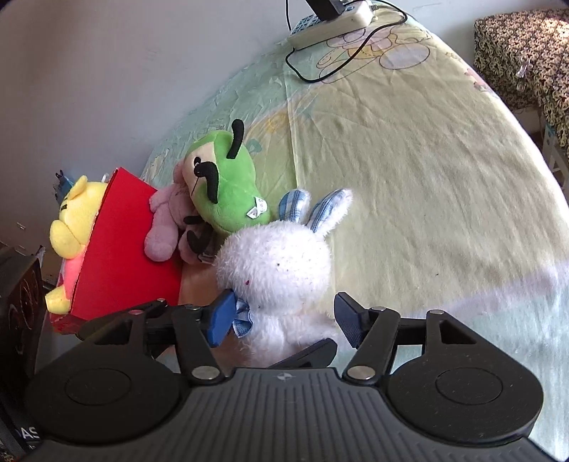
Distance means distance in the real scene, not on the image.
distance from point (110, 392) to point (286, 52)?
About 56.0 cm
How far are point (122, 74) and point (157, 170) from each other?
About 30.3 cm
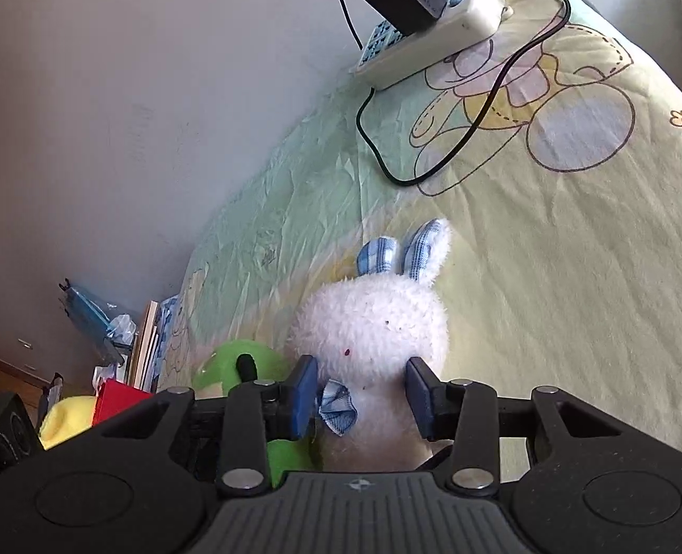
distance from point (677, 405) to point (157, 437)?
About 15.0 cm
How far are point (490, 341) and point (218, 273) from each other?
About 46.4 cm
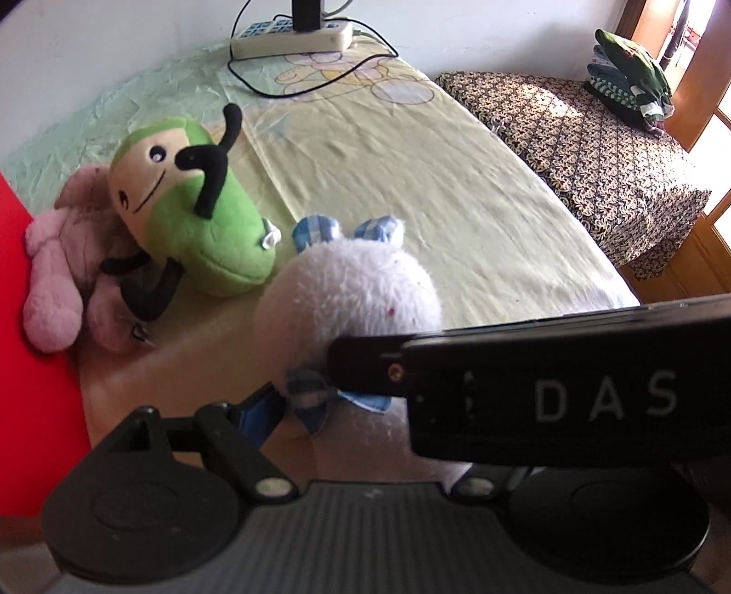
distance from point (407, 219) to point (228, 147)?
About 12.2 cm
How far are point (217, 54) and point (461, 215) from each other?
About 45.1 cm
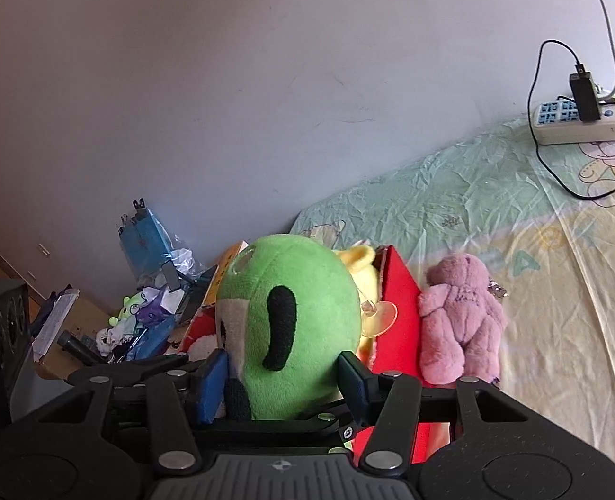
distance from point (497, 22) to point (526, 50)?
About 7.1 cm
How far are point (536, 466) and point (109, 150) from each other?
About 110.7 cm
